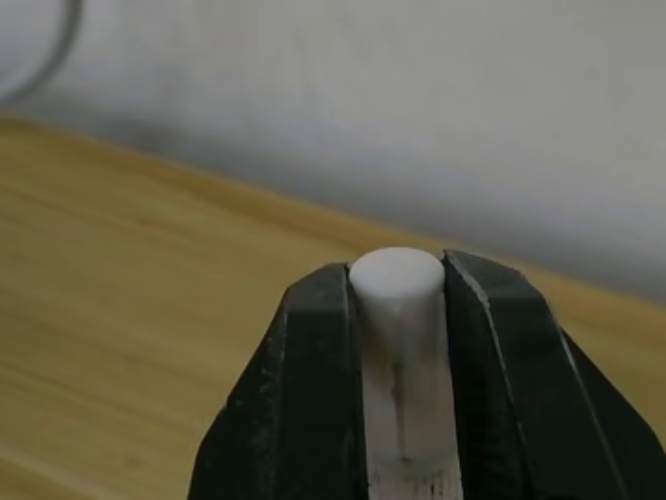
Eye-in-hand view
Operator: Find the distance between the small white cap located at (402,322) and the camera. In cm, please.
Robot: 9.2cm.
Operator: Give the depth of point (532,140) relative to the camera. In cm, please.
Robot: 22.5cm.
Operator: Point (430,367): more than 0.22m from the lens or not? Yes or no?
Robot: No.
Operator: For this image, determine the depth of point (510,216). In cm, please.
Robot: 24.7cm.
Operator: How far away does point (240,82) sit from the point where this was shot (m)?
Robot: 0.241m.
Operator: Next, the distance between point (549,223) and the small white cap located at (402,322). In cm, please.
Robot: 16.5cm.
